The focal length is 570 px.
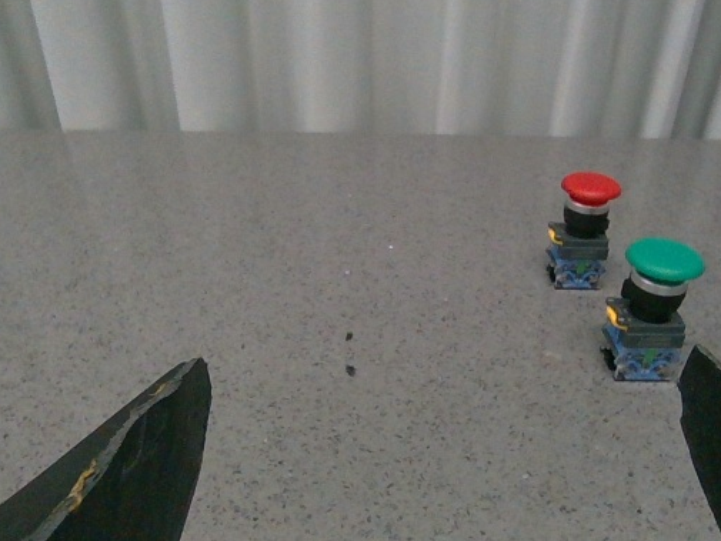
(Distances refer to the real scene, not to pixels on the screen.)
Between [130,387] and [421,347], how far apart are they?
168 mm

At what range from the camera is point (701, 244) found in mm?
454

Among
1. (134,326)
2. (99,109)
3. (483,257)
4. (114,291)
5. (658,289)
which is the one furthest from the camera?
(99,109)

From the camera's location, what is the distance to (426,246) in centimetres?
45.6

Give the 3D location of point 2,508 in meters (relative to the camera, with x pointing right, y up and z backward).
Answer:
(-0.041, -0.027, -0.067)

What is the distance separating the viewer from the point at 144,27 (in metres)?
0.683

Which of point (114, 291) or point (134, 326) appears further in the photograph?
point (114, 291)

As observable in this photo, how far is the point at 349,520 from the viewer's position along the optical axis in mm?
247

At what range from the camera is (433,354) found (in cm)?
34.2

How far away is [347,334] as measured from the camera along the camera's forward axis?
360mm

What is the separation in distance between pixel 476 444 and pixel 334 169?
393 millimetres

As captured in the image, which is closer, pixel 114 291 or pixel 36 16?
pixel 114 291

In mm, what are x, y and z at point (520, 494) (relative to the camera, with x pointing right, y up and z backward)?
(72, -101, -256)

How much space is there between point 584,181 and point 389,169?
0.270 m

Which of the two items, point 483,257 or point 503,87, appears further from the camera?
point 503,87

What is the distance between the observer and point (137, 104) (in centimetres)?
74.1

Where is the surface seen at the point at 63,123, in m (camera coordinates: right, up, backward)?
(-0.373, 0.185, -0.722)

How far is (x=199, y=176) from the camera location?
59.9 cm

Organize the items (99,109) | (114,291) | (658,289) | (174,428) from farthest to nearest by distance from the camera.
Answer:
(99,109) → (114,291) → (658,289) → (174,428)

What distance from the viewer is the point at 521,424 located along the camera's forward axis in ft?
0.958

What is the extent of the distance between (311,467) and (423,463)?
0.173ft

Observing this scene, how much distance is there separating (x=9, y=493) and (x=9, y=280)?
20.9cm

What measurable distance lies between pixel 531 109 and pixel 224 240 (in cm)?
43.4
